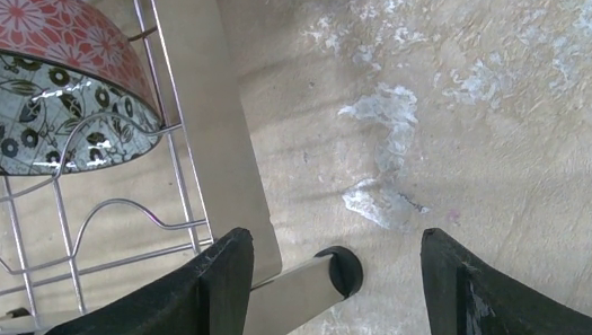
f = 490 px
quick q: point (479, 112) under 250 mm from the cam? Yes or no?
yes
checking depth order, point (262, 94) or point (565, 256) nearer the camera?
point (565, 256)
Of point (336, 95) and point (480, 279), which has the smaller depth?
point (480, 279)
